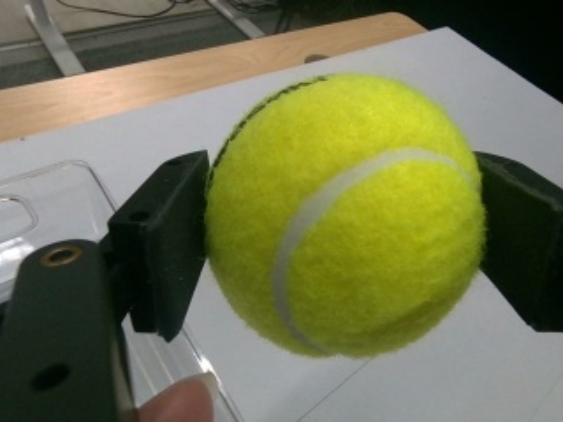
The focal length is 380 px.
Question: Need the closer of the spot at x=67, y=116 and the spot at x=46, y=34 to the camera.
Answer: The spot at x=67, y=116

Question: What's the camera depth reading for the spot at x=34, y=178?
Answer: 29.8 centimetres

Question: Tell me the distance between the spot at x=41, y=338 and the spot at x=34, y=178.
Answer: 28.4 centimetres

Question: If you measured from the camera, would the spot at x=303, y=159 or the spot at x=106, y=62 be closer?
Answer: The spot at x=303, y=159

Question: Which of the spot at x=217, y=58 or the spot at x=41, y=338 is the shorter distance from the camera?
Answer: The spot at x=41, y=338

